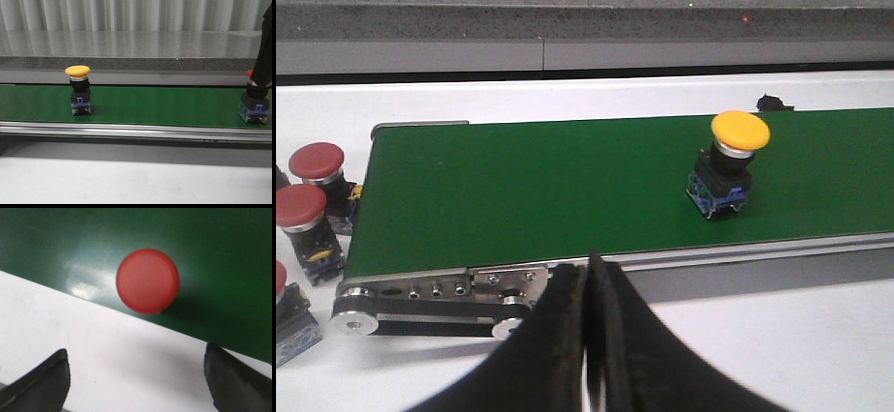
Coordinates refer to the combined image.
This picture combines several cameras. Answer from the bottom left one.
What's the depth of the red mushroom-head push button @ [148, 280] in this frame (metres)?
0.087
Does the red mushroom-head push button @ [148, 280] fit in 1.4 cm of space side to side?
No.
